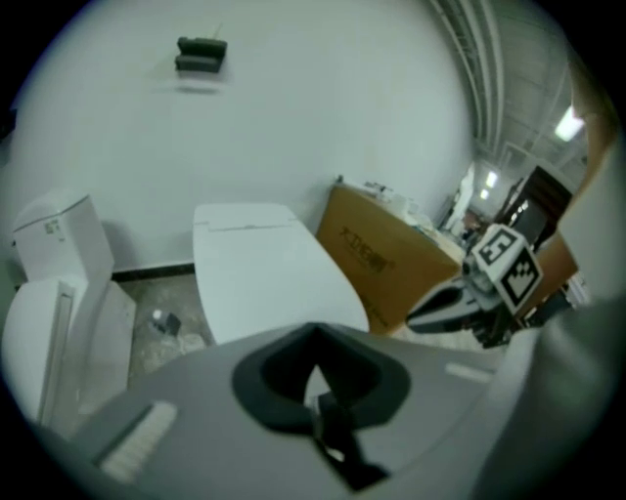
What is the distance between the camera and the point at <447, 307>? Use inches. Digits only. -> 5.9
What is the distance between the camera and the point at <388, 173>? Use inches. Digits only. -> 42.3
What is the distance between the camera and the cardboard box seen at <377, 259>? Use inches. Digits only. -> 27.2
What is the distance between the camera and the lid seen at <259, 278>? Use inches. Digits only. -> 13.2
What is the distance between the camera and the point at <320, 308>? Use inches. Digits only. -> 12.9
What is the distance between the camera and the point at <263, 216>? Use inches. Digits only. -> 21.7
